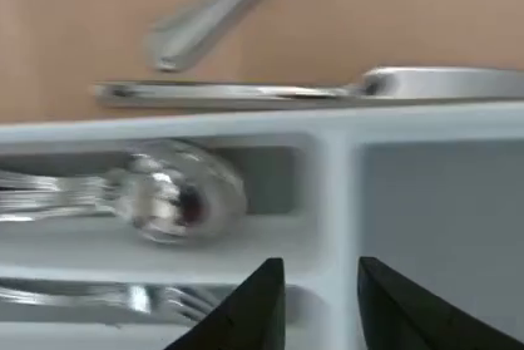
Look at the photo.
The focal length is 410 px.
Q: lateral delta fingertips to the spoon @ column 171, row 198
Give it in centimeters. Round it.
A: left by 5 centimeters
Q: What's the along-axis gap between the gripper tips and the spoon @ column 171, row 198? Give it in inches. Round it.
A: around 2 inches
